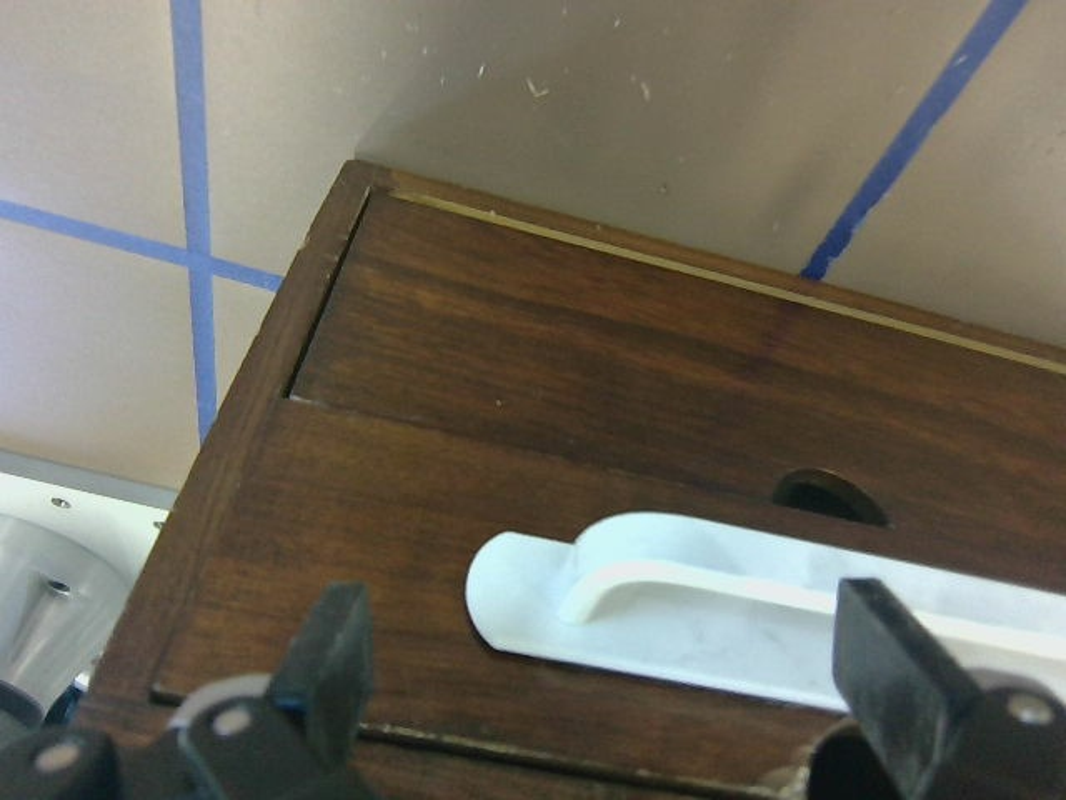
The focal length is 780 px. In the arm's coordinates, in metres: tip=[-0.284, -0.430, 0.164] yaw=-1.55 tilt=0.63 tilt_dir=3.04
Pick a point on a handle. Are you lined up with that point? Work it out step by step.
Handle: at (733, 609)
Spot straight below the gripper: (627, 153)
Offset right in the image ≈ 0.031 m
Offset up in the image ≈ -0.030 m
Image right, in the arm's axes = (cos(yaw), sin(yaw)) = (cos(-1.55), sin(-1.55)) = (0.021, -1.000)
Image up, in the arm's axes = (-sin(yaw), cos(yaw)) = (1.000, 0.021)
Move = offset right * image right + offset up * image up = 0.031 * (0.021, -1.000) + (-0.030) * (1.000, 0.021) = (-0.029, -0.032) m
Target = tip + move = (-0.284, -0.430) + (-0.029, -0.032) = (-0.313, -0.462) m
Length of the move = sqrt((-0.029)^2 + (-0.032)^2) = 0.043 m
Lined up (within 0.02 m)? 0.043 >= 0.02, so no
